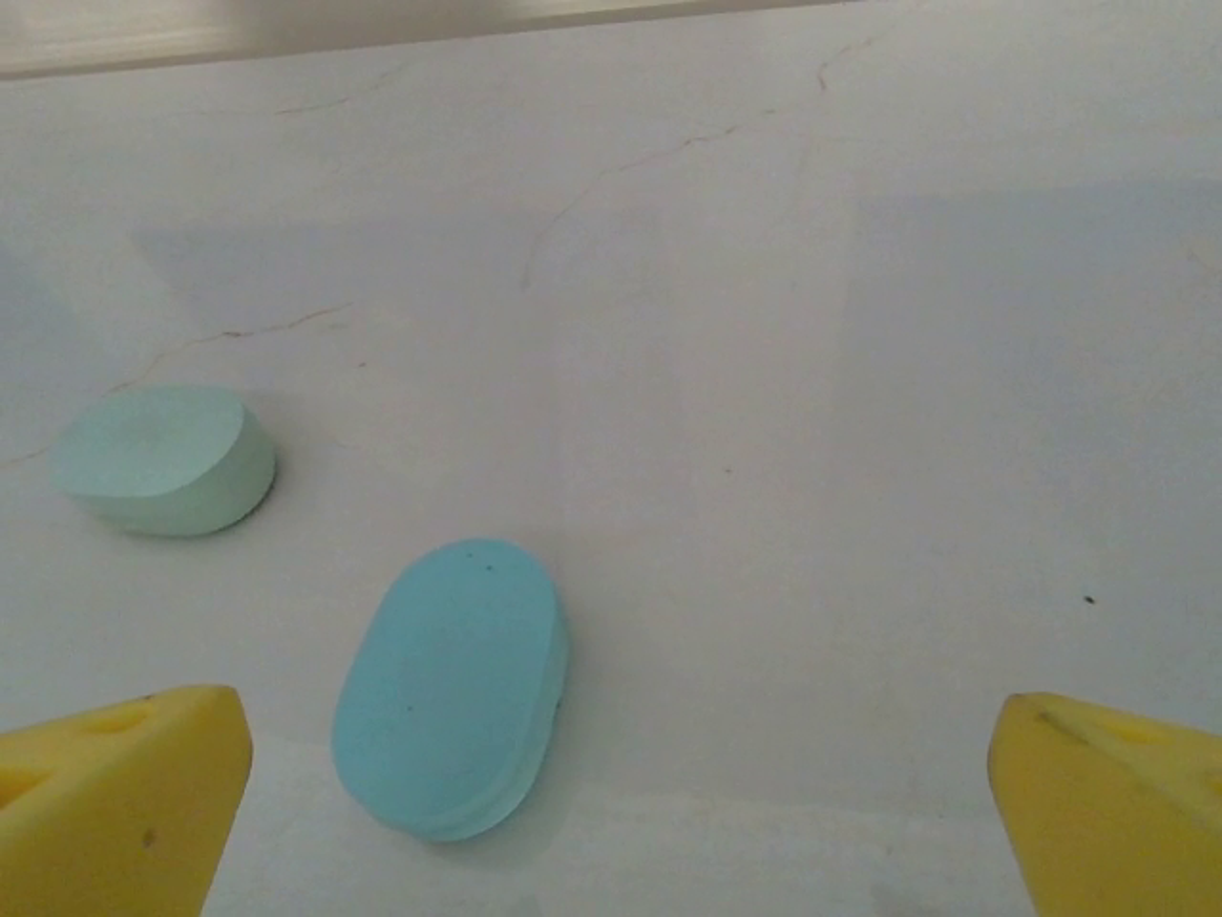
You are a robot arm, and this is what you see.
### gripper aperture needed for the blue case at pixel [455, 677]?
4.2 centimetres

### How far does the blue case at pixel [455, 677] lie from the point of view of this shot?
14.7 centimetres

